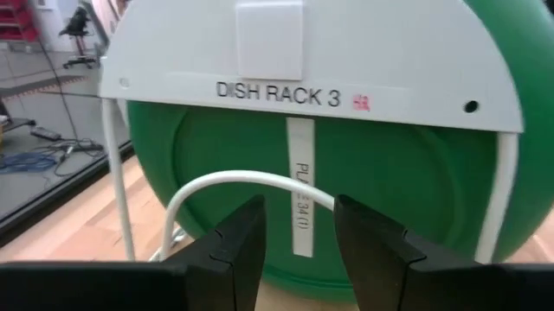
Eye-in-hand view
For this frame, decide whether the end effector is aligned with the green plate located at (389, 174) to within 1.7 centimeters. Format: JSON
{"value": false}
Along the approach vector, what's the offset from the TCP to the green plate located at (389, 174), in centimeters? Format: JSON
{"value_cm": 1.9}
